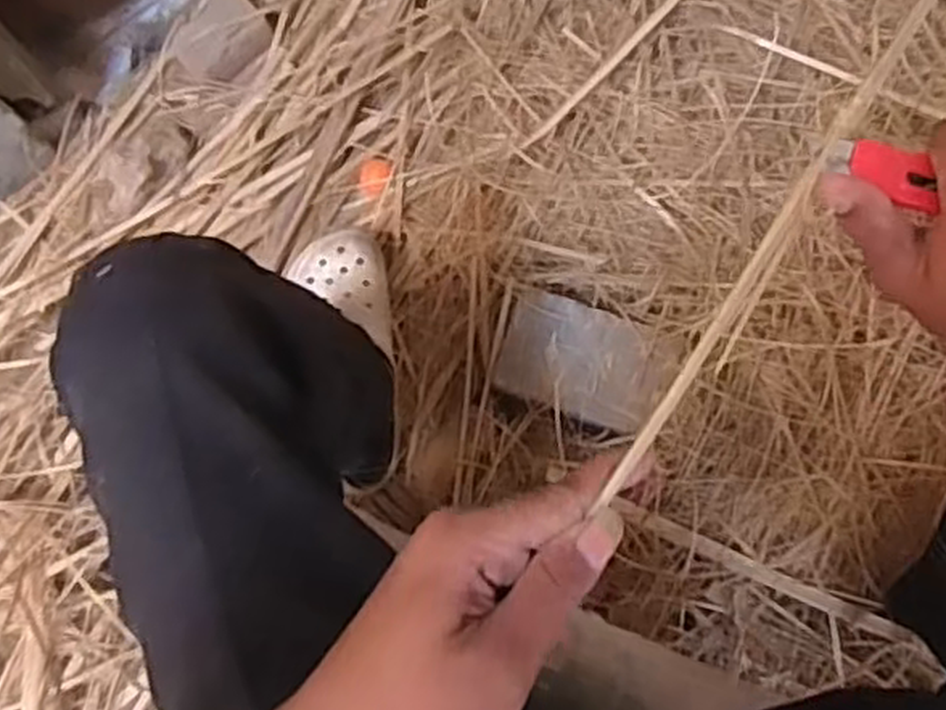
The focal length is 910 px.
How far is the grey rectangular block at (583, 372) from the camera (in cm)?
87.5
